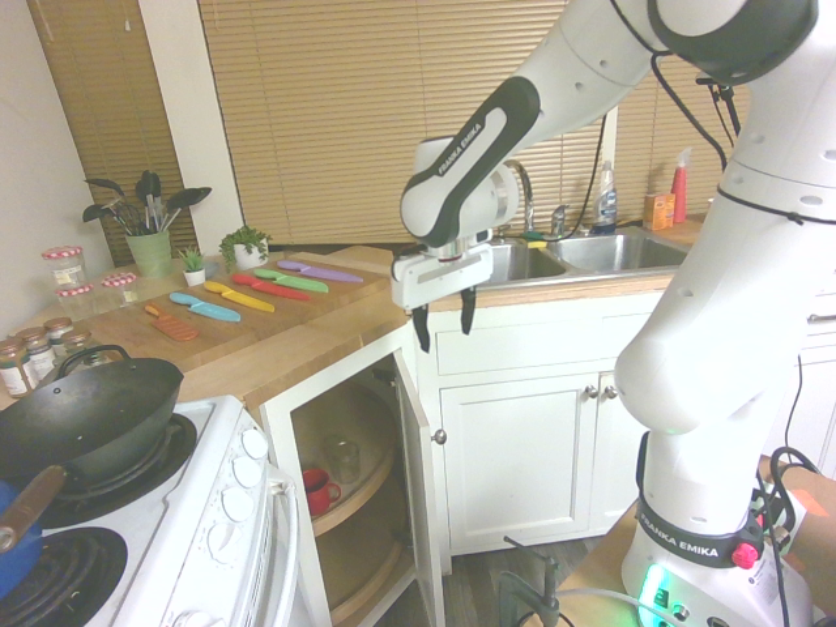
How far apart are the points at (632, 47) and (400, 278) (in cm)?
44.4
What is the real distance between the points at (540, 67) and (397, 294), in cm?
39.8
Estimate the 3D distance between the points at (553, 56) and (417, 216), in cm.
24.3
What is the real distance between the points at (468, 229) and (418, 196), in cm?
8.3
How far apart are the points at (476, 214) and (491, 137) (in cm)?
13.2
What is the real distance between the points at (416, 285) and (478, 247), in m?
0.132
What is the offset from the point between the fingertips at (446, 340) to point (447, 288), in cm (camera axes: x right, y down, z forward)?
-0.1, -9.1, -6.5
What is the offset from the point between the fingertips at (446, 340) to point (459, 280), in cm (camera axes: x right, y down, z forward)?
1.9, -10.5, -5.4
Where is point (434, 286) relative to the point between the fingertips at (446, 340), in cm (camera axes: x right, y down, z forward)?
-2.4, -9.2, -8.3
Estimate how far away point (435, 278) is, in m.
0.847
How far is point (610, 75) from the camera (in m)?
0.513
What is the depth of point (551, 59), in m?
0.533
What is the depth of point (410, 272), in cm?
81.1
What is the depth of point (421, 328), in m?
0.886
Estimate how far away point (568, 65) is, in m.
0.523
